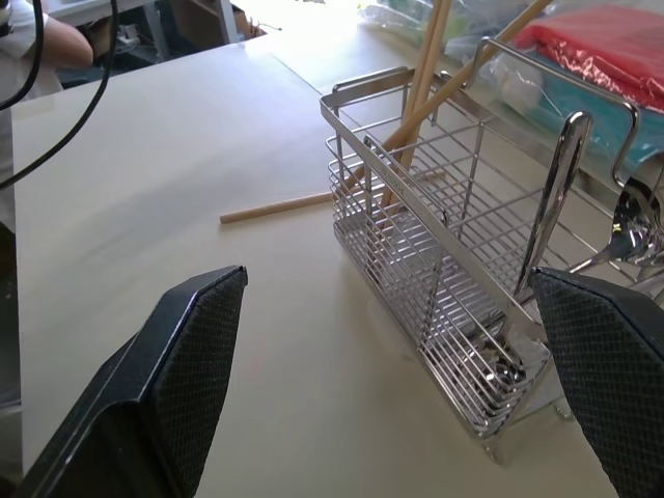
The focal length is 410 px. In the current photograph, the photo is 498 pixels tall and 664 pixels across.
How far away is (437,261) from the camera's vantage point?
7.70 inches

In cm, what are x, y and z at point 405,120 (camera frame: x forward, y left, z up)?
(29.3, -5.5, 9.2)

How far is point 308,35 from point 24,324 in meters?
0.609

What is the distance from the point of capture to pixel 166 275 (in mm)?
360

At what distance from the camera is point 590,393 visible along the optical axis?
0.250 ft

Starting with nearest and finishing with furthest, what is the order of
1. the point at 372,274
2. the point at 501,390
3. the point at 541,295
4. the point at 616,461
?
the point at 616,461
the point at 541,295
the point at 501,390
the point at 372,274

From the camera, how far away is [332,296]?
337 millimetres

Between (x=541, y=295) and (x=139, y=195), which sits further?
(x=139, y=195)

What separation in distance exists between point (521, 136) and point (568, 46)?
0.976 ft

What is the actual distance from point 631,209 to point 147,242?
371 mm

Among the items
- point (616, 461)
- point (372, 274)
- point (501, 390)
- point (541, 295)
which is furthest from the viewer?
point (372, 274)

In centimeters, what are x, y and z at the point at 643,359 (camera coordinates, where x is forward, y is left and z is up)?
(6.3, -4.9, -1.7)

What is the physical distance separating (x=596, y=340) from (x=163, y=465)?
77 mm

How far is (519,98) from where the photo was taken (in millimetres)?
443

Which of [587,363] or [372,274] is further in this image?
[372,274]

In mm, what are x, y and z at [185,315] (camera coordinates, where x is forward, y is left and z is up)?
(70, 24, -11)

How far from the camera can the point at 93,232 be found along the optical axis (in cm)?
40.2

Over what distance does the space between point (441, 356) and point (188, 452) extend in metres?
0.231

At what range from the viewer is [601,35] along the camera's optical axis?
1.451 feet

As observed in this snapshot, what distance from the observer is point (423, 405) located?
270 mm

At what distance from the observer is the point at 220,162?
1.543 ft

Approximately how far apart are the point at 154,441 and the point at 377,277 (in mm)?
277

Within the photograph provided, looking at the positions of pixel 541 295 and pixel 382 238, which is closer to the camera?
pixel 541 295
